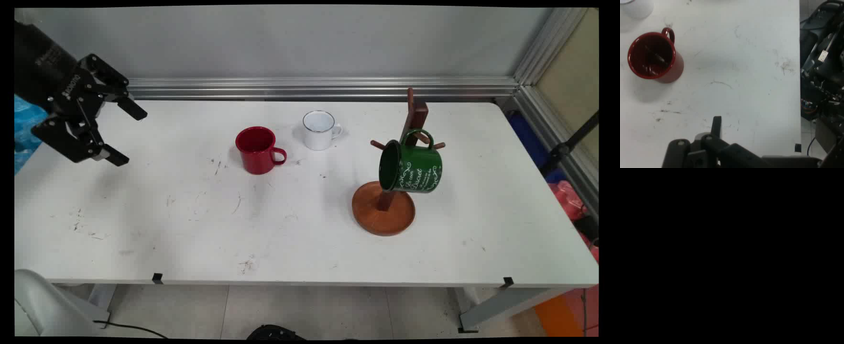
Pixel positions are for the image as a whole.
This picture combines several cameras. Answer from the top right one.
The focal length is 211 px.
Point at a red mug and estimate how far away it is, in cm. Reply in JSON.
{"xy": [653, 56], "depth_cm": 52.6}
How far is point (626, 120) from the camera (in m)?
0.52
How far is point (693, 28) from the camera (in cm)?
54.5
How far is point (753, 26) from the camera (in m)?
0.54
